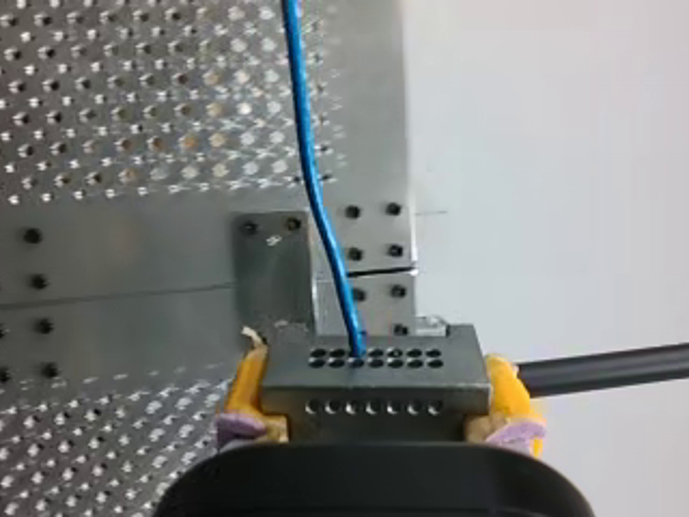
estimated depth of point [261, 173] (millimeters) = 448
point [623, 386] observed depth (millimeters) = 529
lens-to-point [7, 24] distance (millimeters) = 420
